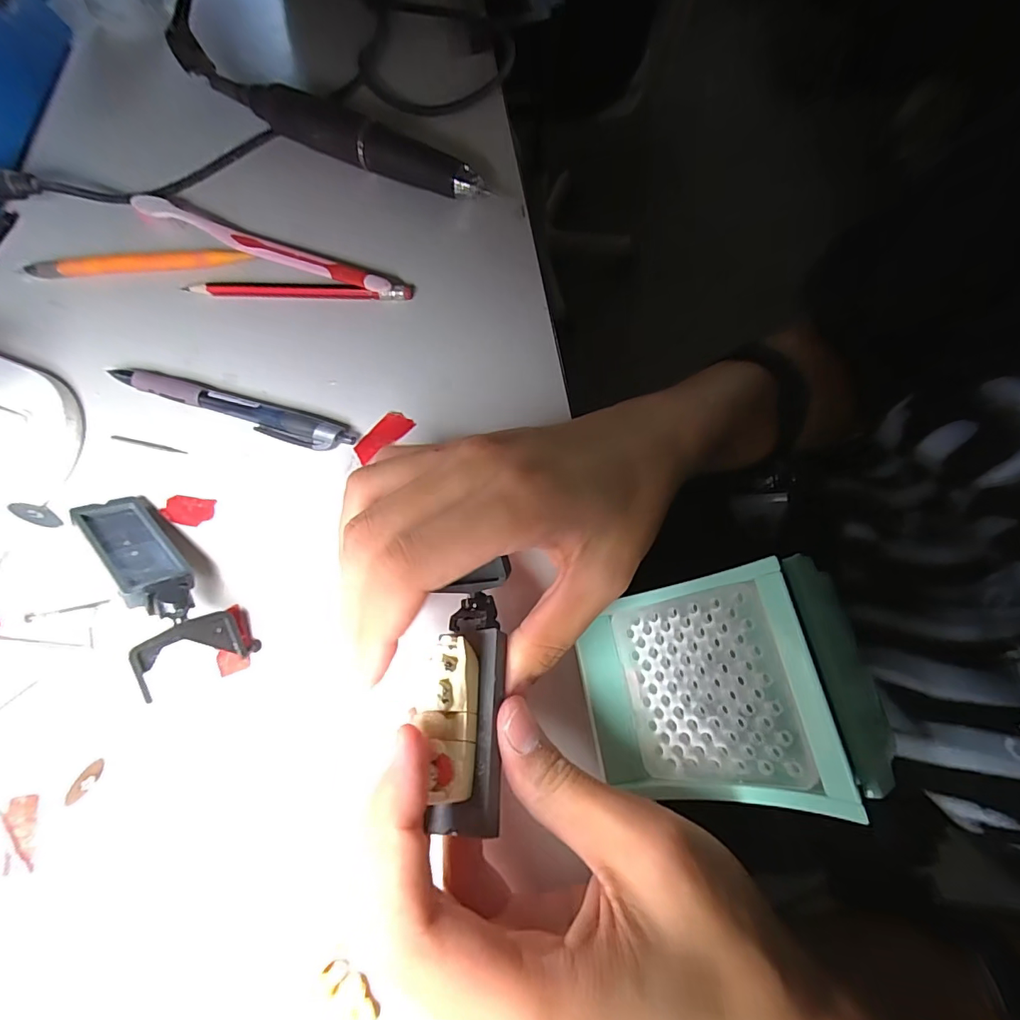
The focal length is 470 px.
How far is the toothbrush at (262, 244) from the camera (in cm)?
27.7
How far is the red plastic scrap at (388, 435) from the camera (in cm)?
24.4
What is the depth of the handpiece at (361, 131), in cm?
29.7
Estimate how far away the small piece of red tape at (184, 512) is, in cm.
23.4
